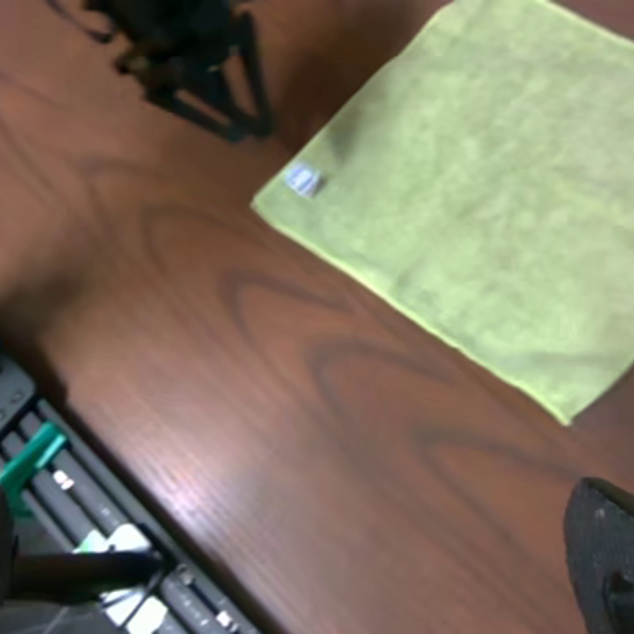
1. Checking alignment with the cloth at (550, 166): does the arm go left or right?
Right
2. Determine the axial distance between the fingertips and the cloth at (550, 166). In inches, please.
15.1 inches
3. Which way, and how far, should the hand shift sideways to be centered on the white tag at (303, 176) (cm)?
1.7 centimeters right
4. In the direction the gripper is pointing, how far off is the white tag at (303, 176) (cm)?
42.5 centimeters
